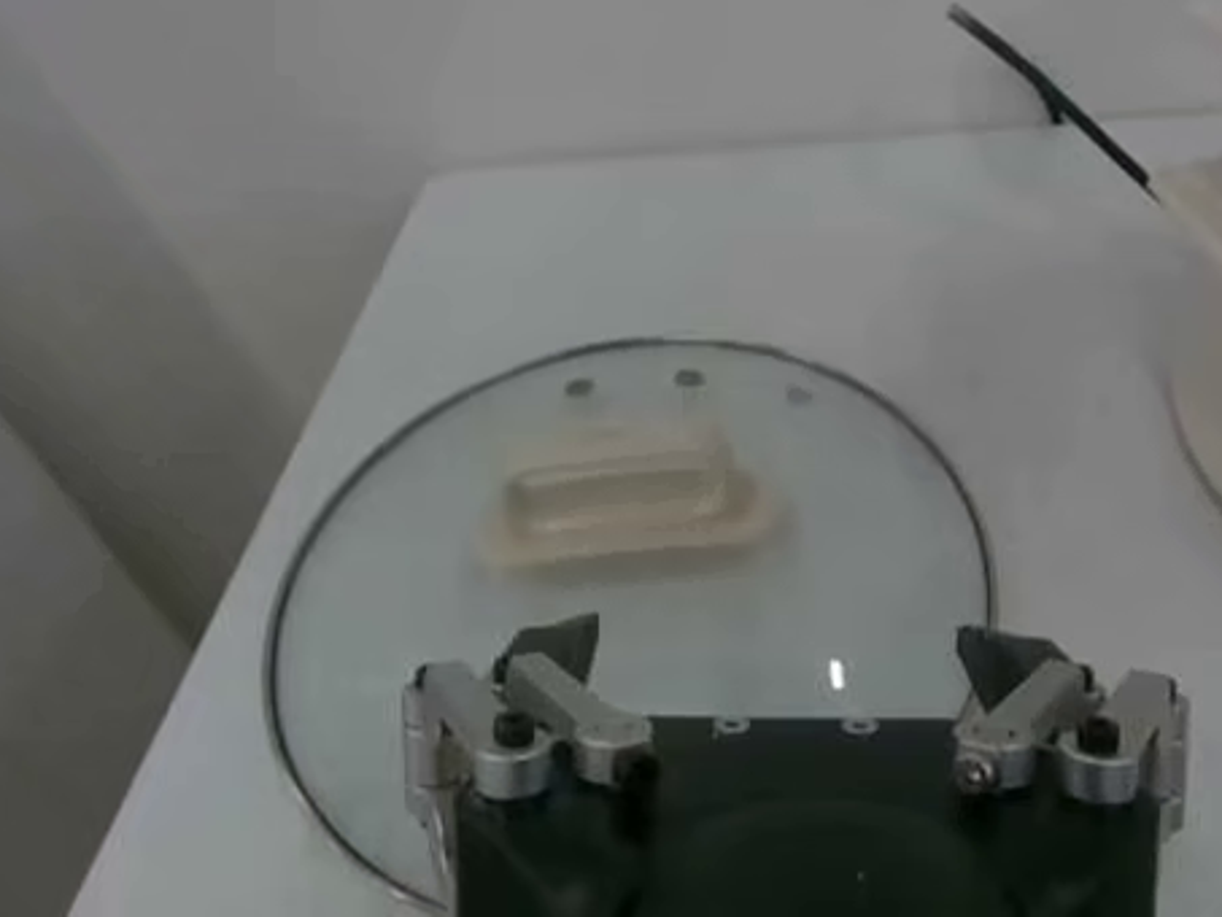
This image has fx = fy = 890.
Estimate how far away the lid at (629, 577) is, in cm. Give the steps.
True span ≈ 28.4 cm
Endpoints: (269, 703), (947, 468)
Span in the image = √((947 − 269)² + (703 − 468)²) = 718 px
Distance from the camera = focal length × true span / span in the image = 890 × 28.4 / 718 = 35.2 cm
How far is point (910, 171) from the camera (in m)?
0.60
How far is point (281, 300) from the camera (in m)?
0.69
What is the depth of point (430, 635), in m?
0.34
